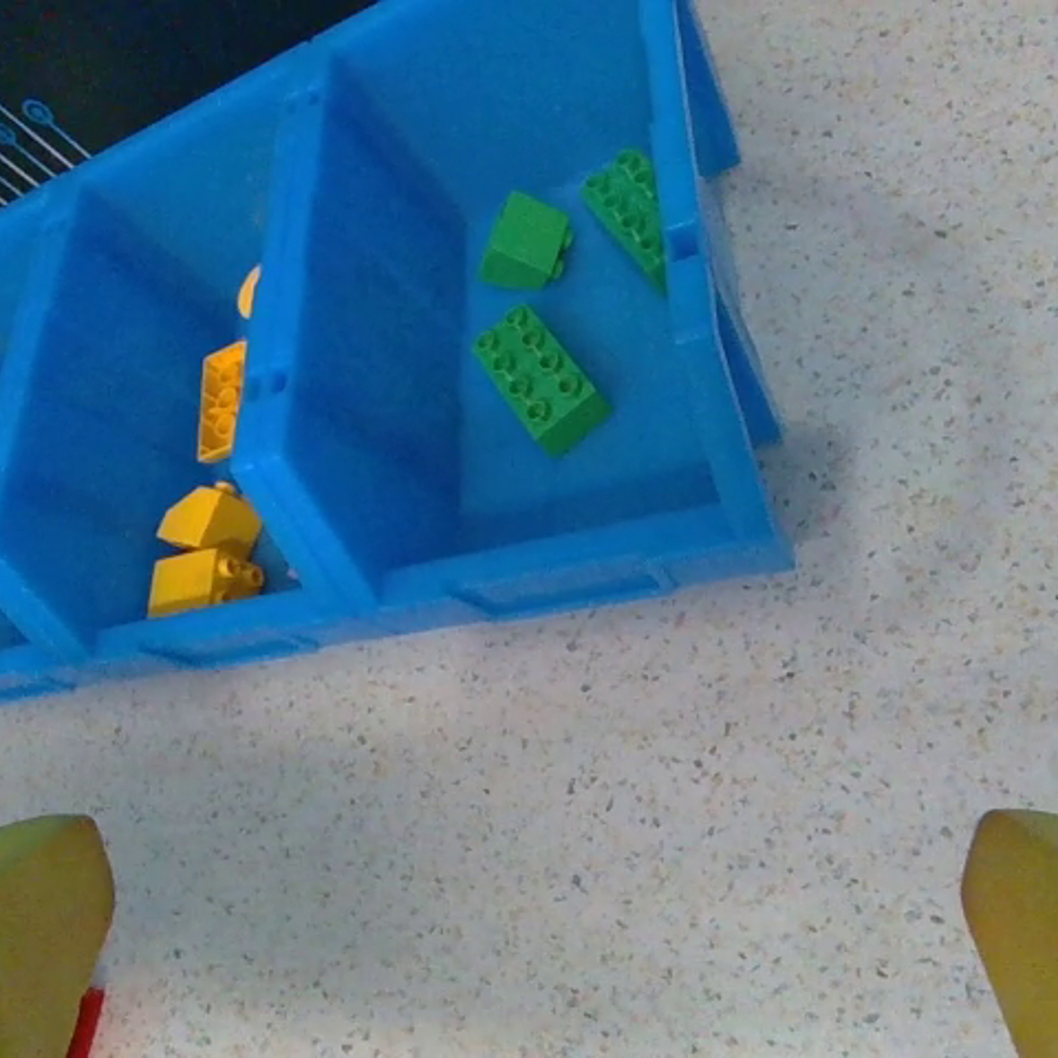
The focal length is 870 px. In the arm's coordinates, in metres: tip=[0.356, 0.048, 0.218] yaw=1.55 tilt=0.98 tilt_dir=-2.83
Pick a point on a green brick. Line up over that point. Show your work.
Green brick: pixel (534, 373)
Where the gripper would land: (835, 908)
Gap right in the image: about -0.083 m
Gap up in the image: about 0.205 m
Image right, in the arm's axes = (cos(yaw), sin(yaw)) = (cos(1.55), sin(1.55)) = (0.021, 1.000)
Image up, in the arm's axes = (-sin(yaw), cos(yaw)) = (-1.000, 0.021)
Move = gap right * image right + gap up * image up = -0.083 * (0.021, 1.000) + 0.205 * (-1.000, 0.021) = (-0.207, -0.079) m
Goal = tip + move = (0.356, 0.048) + (-0.207, -0.079) = (0.149, -0.031) m
Distance to move = sqrt((-0.207)^2 + (-0.079)^2) = 0.222 m
Lined up before moving (within 0.02 m)? 0.222 >= 0.02, so no
